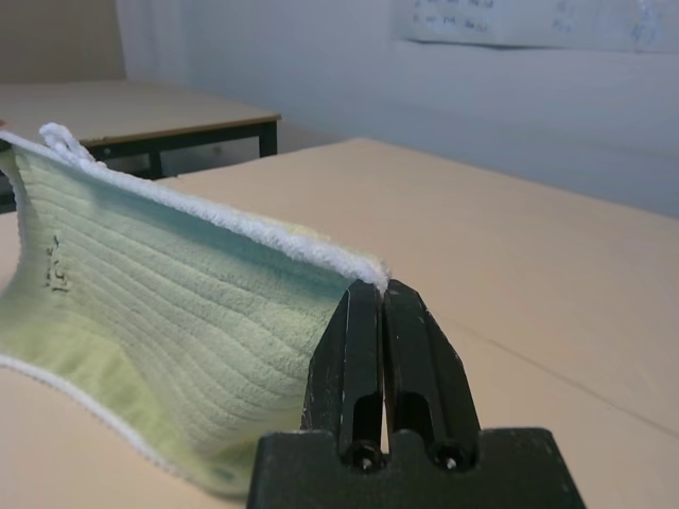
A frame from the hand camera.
Prompt: how far is the spot at pixel (369, 323) from the spot at pixel (35, 426) in real life
Answer in metres. Digits only.
Response: 0.34

Prompt: how far is the spot at pixel (101, 339) from the spot at pixel (371, 402) in real life
Answer in metres. Digits only.
Response: 0.36

Prompt: how far is the spot at pixel (559, 71) from the spot at pixel (369, 379) in real life
Answer in metres. Digits only.
Response: 1.25

Prompt: From this vantage point, how far off is the spot at pixel (371, 402), in metres? Digits only.
Response: 0.08

Prompt: Which one is less deep in the scene, the spot at pixel (101, 339) or the spot at pixel (559, 71)?
Response: spot at pixel (101, 339)

Prompt: Tell me whether the spot at pixel (35, 426) is closer to the camera than the spot at pixel (369, 379). Return a boolean.
Response: False

Prompt: For this image, determine the depth of the spot at pixel (293, 51). Answer in metres. Digits only.
Response: 1.77

